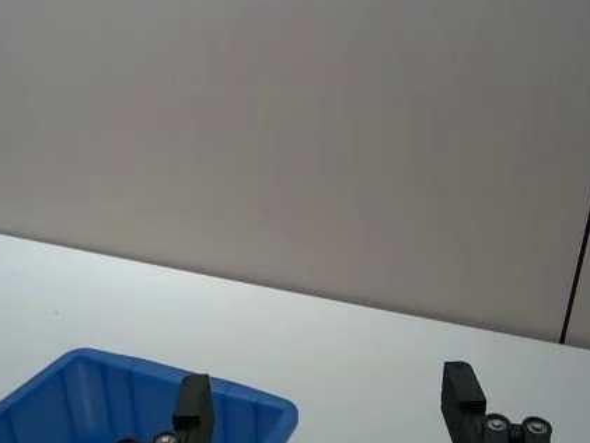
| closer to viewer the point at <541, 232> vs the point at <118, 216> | the point at <541, 232> |
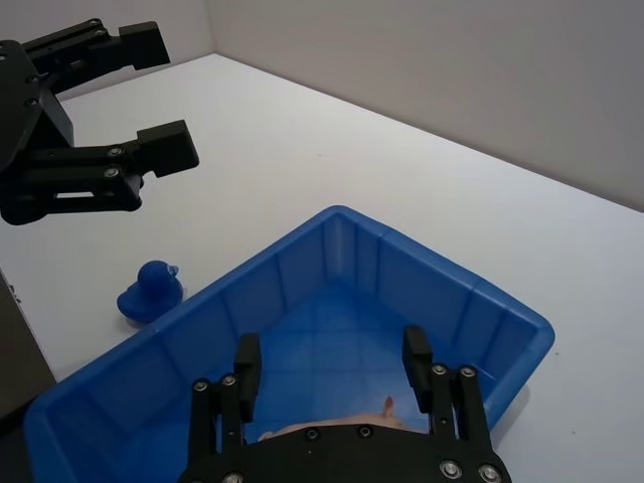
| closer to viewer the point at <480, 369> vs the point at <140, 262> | the point at <480, 369> |
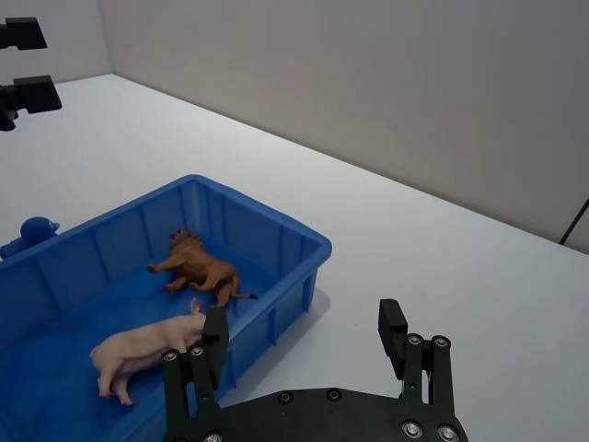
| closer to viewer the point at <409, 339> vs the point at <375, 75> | the point at <409, 339> |
